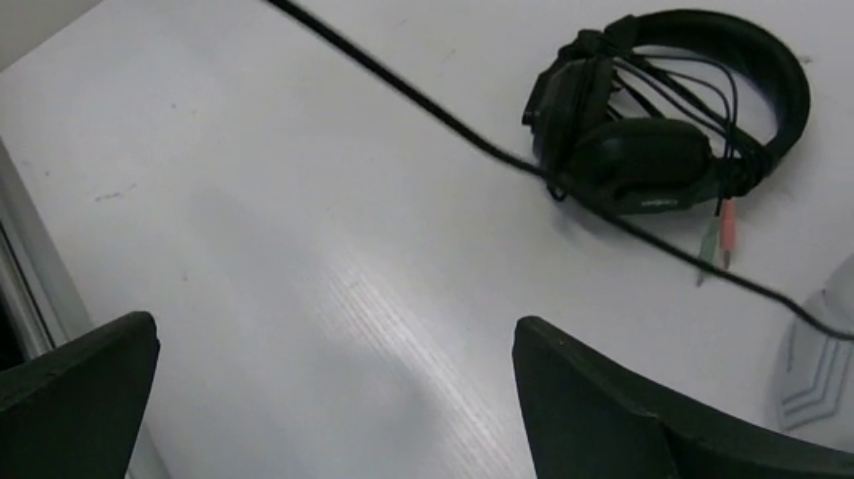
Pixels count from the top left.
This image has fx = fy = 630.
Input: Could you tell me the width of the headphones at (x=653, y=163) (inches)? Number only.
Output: 7
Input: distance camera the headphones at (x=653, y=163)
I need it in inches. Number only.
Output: 15
